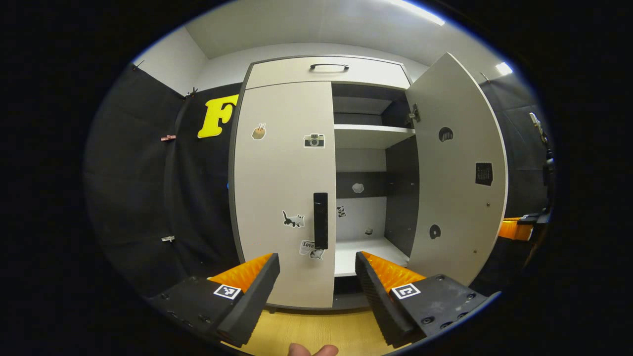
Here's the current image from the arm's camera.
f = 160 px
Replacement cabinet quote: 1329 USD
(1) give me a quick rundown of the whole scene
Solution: A fisheye view shows a light-coloured cabinet with a drawer on top, its left door closed and its right door swung open to show mostly empty shelves. Two gripper fingers with orange tips and printed markers reach in from the bottom. Dark curtains hang on both sides.
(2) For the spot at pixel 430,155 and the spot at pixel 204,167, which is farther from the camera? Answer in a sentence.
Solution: The spot at pixel 204,167 is more distant.
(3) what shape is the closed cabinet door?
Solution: It's a tall rectangle, though the fisheye lens bends its edges a bit.
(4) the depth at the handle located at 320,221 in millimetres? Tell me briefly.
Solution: Somewhere near 327 mm.
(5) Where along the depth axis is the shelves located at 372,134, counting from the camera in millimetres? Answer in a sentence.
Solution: That's 437 mm.
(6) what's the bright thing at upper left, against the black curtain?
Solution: It's a big yellow letter F.
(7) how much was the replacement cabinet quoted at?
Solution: 1329 USD
